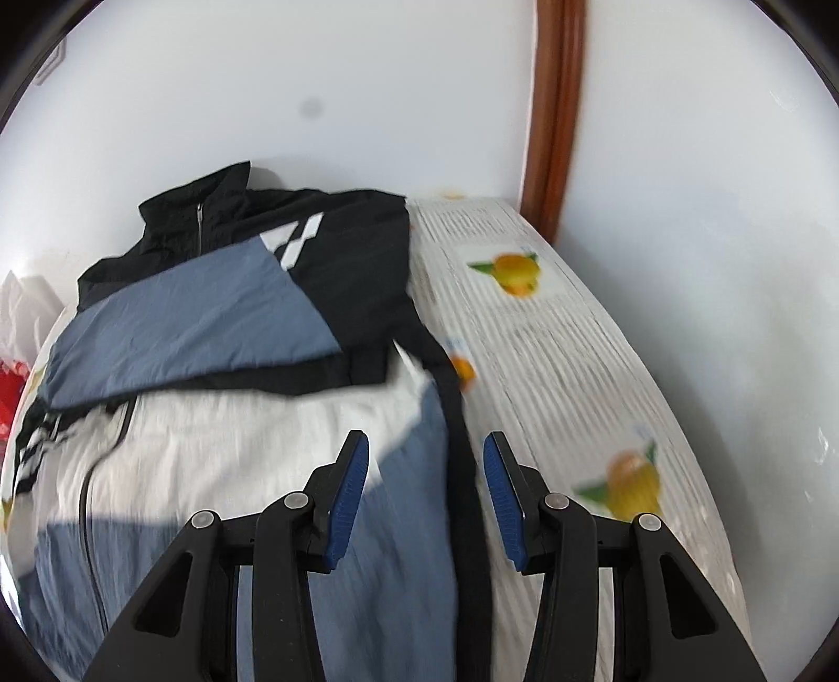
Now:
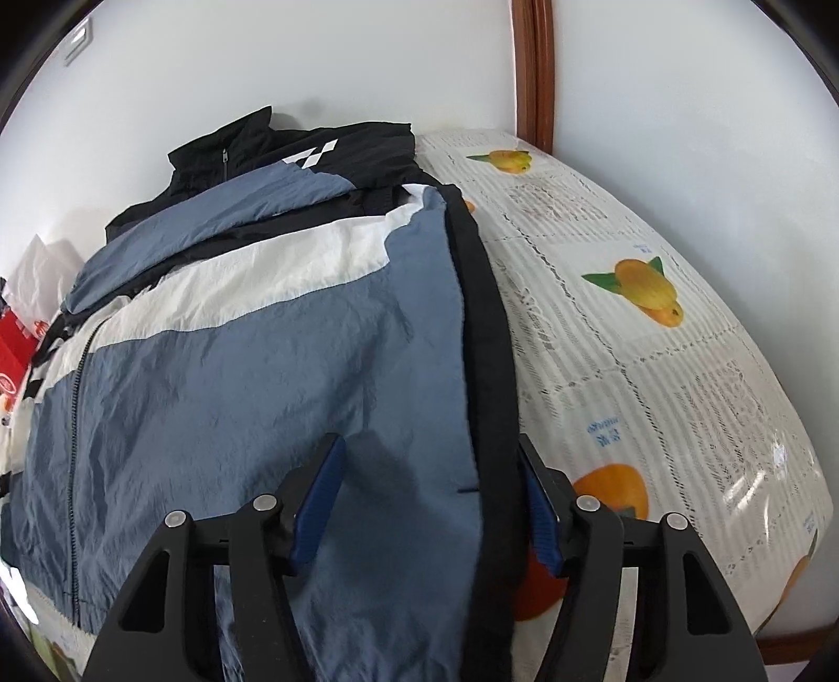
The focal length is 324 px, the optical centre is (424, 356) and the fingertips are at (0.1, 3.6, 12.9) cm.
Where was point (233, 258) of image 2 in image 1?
[215, 440]
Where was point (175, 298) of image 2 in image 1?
[163, 477]
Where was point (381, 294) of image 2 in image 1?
[377, 525]
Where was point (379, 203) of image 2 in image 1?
[369, 369]
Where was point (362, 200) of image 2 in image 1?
[349, 366]
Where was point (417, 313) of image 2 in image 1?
[413, 568]
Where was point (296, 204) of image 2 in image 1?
[275, 361]
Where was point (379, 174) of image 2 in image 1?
[367, 334]
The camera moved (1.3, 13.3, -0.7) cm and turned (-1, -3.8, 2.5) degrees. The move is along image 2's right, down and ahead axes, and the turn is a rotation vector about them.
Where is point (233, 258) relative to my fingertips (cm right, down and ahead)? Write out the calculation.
Match in image 1: (215, 440)
Lens distortion: too large to triangulate
Estimated depth ≈ 21.4 cm
Right of the camera ≈ -15.1 cm
Down from the camera ≈ -7.7 cm
From the fingertips = (right, down, depth) − fingertips = (-15.1, -7.7, 21.4) − (0.1, 3.6, 12.9) = (-15.2, -11.3, 8.5) cm
Would the fingertips close on that exact spot? no
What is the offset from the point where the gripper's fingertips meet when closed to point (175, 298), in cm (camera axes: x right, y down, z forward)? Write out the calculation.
Match in image 1: (163, 477)
Lens distortion: too large to triangulate
Estimated depth ≈ 19.1 cm
Right of the camera ≈ -19.1 cm
Down from the camera ≈ -4.5 cm
From the fingertips = (right, down, depth) − fingertips = (-19.1, -4.5, 19.1) − (0.1, 3.6, 12.9) = (-19.2, -8.1, 6.2) cm
Would the fingertips close on that exact spot? no
